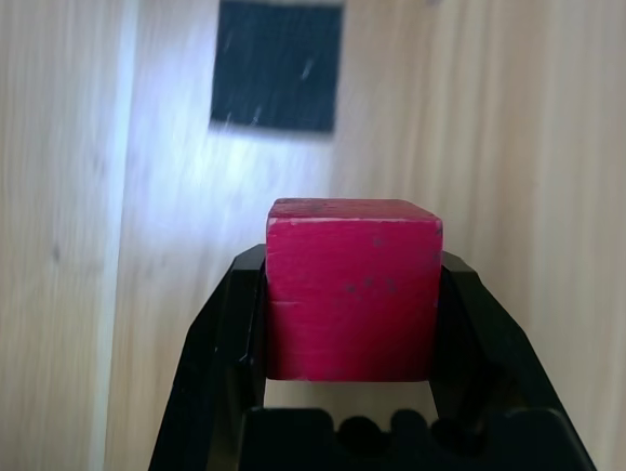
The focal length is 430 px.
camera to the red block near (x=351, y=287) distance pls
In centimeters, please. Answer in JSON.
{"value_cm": 10.0}
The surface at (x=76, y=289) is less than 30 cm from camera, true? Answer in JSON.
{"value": true}
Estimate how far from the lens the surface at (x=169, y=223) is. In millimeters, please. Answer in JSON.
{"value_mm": 170}
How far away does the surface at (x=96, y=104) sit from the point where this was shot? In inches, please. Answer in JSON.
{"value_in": 6.7}
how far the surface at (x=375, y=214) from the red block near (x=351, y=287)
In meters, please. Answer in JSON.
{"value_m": 0.019}
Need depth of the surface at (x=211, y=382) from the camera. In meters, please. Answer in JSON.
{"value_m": 0.075}
